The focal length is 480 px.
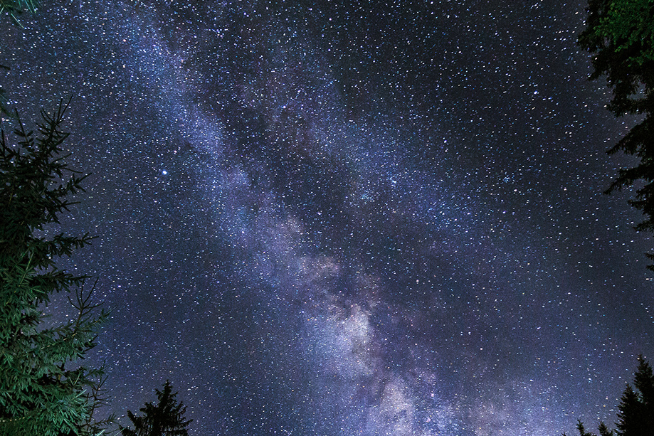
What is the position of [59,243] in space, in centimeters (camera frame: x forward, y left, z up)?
(602, 363, -36)

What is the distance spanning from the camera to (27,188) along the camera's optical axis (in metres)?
5.86

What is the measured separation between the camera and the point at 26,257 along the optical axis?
5.66 meters

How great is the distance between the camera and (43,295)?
5296 millimetres

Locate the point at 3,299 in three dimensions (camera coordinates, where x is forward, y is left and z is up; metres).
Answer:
(4.88, 3.67, -0.92)

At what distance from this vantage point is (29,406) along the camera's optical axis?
17.6 ft

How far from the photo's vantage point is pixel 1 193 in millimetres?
5731

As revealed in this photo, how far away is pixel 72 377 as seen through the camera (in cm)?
559

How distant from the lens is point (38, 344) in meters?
5.34

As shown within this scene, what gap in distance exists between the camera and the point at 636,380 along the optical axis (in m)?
36.8

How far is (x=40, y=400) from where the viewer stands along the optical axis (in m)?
5.24
